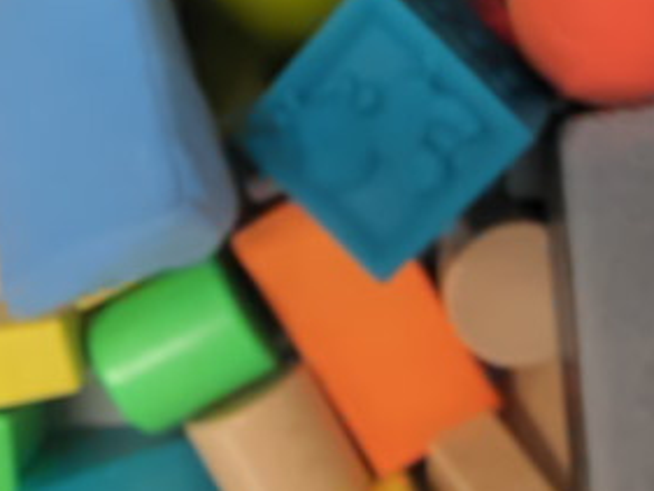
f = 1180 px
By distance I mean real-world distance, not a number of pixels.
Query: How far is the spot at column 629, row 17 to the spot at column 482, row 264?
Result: 7.8 cm.
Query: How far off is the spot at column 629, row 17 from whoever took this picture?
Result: 28.9 cm.
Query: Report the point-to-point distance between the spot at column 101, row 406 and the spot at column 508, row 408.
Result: 13.2 cm.
